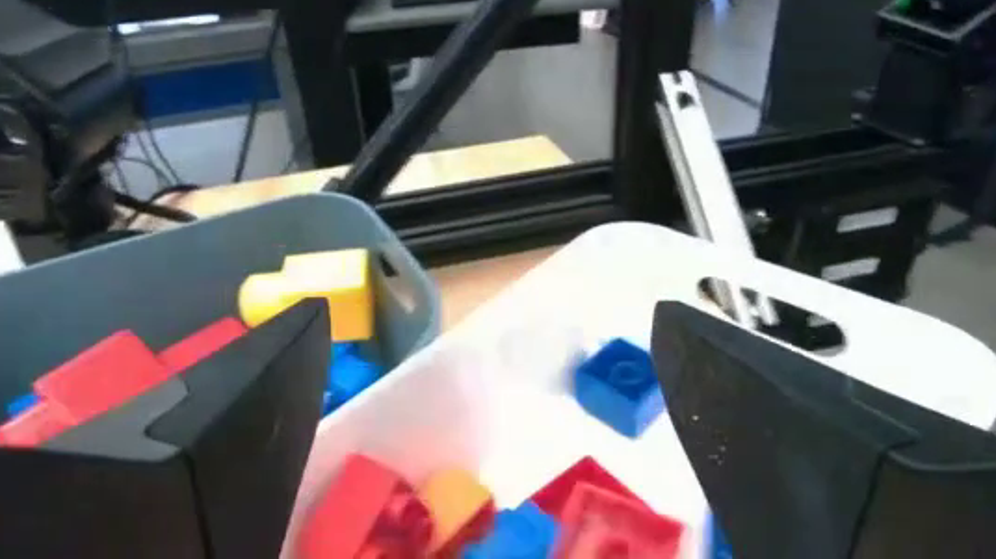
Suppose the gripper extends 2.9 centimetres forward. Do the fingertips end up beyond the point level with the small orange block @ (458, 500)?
nope
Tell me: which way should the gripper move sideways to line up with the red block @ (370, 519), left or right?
left
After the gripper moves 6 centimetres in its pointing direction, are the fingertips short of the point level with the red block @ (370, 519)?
nope
